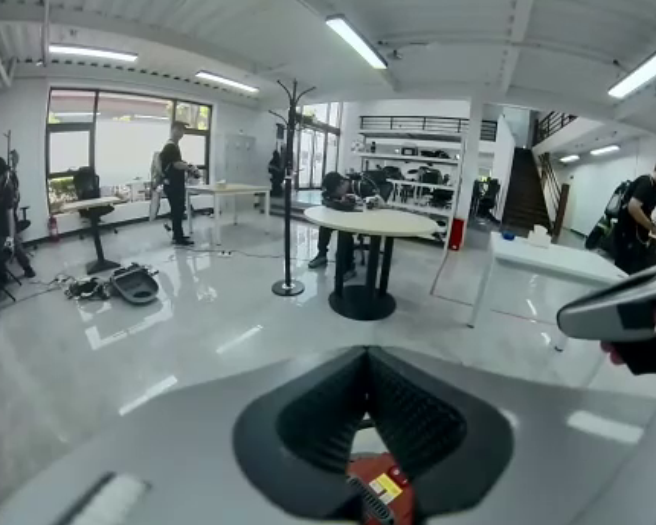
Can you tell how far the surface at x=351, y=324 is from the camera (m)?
1.561 meters
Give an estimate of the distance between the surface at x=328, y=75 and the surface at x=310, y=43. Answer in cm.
102.7 centimeters
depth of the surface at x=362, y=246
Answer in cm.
270.9 centimeters
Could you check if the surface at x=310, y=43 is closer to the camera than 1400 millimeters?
no
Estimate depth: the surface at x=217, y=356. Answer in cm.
123.9 centimeters
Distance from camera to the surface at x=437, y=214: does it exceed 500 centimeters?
no
